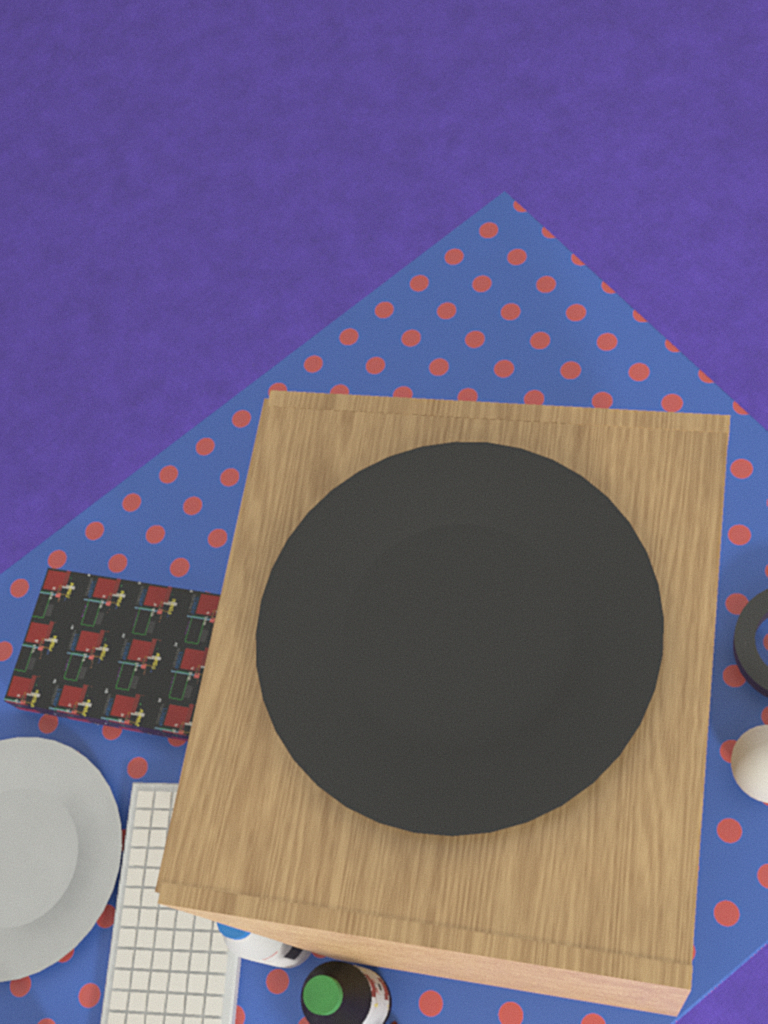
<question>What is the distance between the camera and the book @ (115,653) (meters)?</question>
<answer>1.32</answer>
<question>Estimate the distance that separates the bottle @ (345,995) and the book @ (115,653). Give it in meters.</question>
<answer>0.45</answer>
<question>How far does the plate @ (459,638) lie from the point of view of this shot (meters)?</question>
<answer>0.79</answer>
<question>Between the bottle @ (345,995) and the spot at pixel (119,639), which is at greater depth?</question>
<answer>spot at pixel (119,639)</answer>
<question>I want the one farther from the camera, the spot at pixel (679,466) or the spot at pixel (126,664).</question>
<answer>spot at pixel (126,664)</answer>
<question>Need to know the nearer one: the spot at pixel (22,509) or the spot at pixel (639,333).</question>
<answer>spot at pixel (639,333)</answer>
